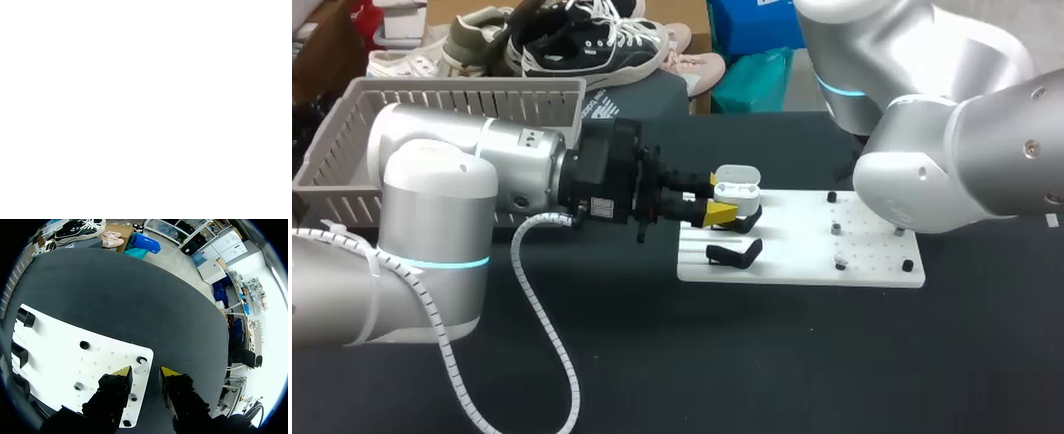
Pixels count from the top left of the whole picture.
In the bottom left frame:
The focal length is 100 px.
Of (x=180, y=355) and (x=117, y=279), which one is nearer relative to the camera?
(x=117, y=279)

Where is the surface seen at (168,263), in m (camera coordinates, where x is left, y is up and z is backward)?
(-0.407, 1.269, -1.384)

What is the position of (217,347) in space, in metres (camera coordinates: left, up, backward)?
(-0.236, -0.053, -0.246)

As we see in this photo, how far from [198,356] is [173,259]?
6.809ft

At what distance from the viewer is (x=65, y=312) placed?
10.5 cm

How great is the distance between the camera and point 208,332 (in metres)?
0.230

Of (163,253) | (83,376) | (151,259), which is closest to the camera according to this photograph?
(83,376)

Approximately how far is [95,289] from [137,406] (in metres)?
0.206

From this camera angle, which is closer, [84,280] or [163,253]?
[84,280]

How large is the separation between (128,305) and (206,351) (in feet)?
0.742

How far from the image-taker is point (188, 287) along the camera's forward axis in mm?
227

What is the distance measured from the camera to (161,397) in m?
0.145

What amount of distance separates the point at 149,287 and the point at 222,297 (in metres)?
2.564

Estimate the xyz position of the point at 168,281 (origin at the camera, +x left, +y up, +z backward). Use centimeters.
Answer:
(-5.2, 11.9, -19.7)

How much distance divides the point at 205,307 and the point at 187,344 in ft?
0.521

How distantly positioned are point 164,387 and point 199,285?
7.181 ft

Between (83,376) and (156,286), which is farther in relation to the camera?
(156,286)

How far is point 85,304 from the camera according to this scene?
0.397 feet

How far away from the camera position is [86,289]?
0.406 feet

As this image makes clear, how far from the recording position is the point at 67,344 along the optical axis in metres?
0.096

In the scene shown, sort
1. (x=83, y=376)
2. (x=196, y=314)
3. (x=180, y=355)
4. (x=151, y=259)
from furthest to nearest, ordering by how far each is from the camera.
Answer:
(x=151, y=259)
(x=196, y=314)
(x=180, y=355)
(x=83, y=376)

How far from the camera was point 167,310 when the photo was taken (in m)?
0.179

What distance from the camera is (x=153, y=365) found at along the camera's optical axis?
0.149m
